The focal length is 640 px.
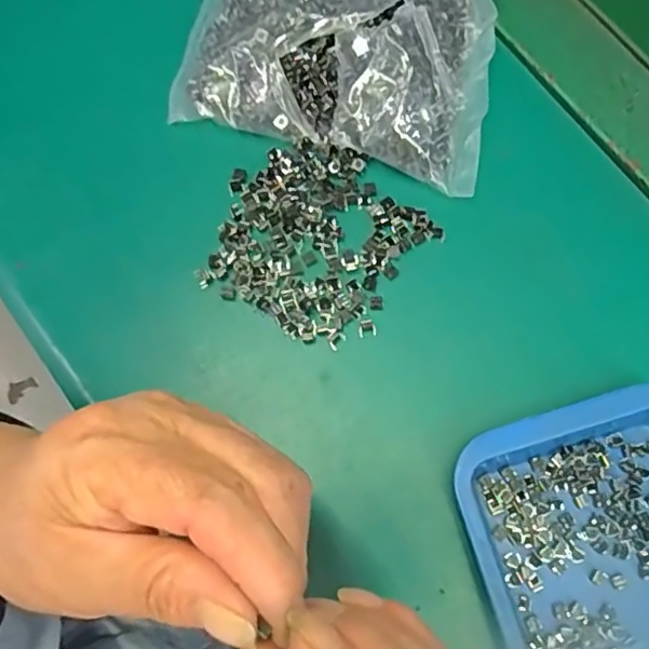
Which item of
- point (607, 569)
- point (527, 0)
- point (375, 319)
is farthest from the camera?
point (527, 0)

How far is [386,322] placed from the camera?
1.066 ft

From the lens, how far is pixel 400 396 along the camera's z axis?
1.034 feet

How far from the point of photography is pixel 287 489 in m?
0.17

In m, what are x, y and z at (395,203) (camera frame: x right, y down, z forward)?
(0.039, -0.064, 0.342)

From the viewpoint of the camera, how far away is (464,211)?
33.6 cm

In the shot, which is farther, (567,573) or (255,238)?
(255,238)

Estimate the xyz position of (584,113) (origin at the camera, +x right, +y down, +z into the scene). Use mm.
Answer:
(144, -116, 349)

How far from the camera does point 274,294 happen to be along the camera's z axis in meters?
0.33

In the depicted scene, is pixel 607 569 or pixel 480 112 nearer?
pixel 607 569

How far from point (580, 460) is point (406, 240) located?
14.0 cm

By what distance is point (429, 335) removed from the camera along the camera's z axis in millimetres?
323

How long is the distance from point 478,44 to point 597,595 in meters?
0.29

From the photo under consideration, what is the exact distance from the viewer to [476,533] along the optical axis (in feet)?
0.88

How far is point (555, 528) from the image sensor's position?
28.2 centimetres

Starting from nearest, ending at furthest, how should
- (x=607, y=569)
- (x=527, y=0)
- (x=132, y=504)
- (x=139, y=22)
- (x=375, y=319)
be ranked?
(x=132, y=504), (x=607, y=569), (x=375, y=319), (x=527, y=0), (x=139, y=22)

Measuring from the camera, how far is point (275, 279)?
0.33m

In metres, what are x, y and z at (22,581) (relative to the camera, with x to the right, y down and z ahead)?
(-0.083, 0.071, 0.180)

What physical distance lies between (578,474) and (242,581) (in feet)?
0.63

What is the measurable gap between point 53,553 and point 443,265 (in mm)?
226

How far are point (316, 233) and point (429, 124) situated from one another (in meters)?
0.08

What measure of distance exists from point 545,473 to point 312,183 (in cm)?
18.9

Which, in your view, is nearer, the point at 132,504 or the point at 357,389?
the point at 132,504
